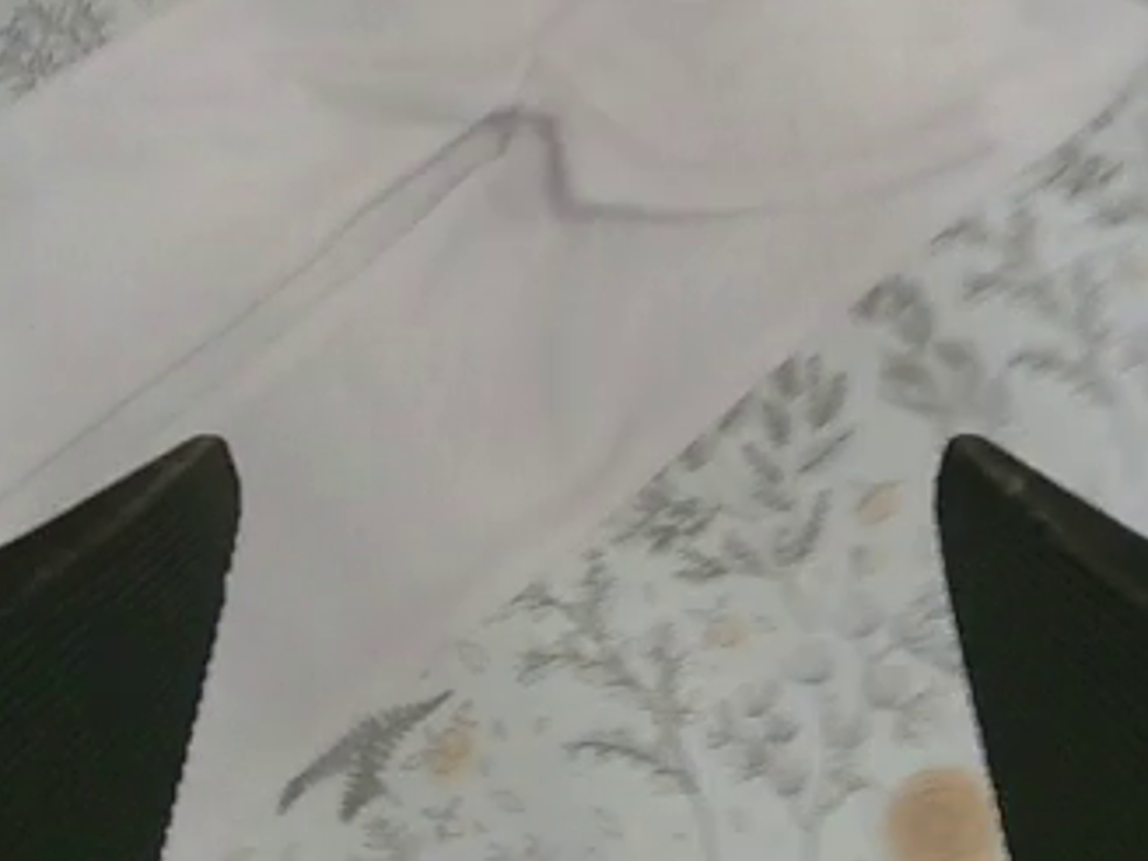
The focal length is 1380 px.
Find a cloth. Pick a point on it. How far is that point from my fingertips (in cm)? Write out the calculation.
Where the fingertips would meet: pixel (583, 465), depth: about 14.9 cm
Cloth: pixel (442, 344), depth: about 44.7 cm
Ahead = object depth - fingertip depth = 44.7 - 14.9 = 29.8 cm
Right of the fingertips: about -4.8 cm
Down from the fingertips: about -0.1 cm
Distance = sqrt(ahead^2 + right^2 + down^2) = sqrt(29.8^2 + (-4.8)^2 + (-0.1)^2) = 30.2 cm
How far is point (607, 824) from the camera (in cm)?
42.8
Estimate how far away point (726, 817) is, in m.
0.436
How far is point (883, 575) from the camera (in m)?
0.461
